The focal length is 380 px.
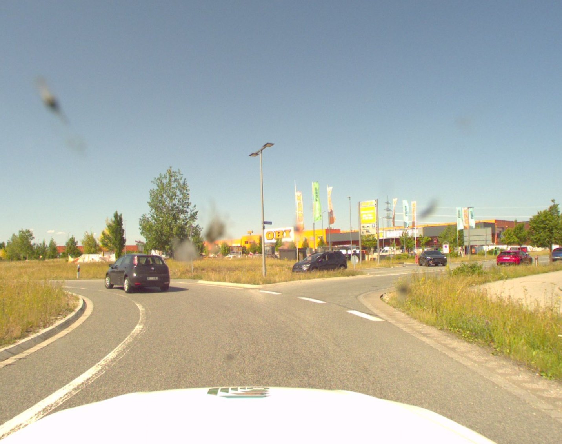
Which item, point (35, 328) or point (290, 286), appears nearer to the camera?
point (35, 328)

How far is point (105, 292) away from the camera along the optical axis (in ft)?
44.9

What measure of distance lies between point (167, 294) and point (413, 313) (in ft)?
26.7

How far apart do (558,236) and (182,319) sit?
3245cm

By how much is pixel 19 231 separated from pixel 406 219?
60.2 metres

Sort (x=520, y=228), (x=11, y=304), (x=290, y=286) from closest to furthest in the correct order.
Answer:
(x=11, y=304), (x=290, y=286), (x=520, y=228)

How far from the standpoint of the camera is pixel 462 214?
3134 inches

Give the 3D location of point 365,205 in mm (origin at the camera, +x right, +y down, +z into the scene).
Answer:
(9201, -1825, 44616)

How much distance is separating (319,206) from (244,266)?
49.9 ft

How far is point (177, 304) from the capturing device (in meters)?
10.2

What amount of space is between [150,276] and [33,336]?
7609 mm

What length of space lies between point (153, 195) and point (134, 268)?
2908 centimetres

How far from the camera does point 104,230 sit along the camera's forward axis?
61151 millimetres

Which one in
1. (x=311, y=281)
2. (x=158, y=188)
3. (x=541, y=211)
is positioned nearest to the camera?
(x=311, y=281)

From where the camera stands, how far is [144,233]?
4270cm

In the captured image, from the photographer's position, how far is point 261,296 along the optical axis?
1221cm

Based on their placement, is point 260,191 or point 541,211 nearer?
point 260,191

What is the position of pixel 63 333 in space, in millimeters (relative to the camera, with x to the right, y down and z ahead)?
(-3973, 2000, 6376)

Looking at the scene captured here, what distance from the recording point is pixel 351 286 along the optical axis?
56.7 ft

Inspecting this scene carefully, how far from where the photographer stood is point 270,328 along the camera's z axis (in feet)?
23.6

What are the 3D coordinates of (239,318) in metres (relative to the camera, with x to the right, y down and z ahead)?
(-0.96, 2.09, 8.20)

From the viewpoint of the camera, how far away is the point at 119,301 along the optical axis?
10775 mm

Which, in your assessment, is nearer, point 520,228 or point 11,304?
point 11,304
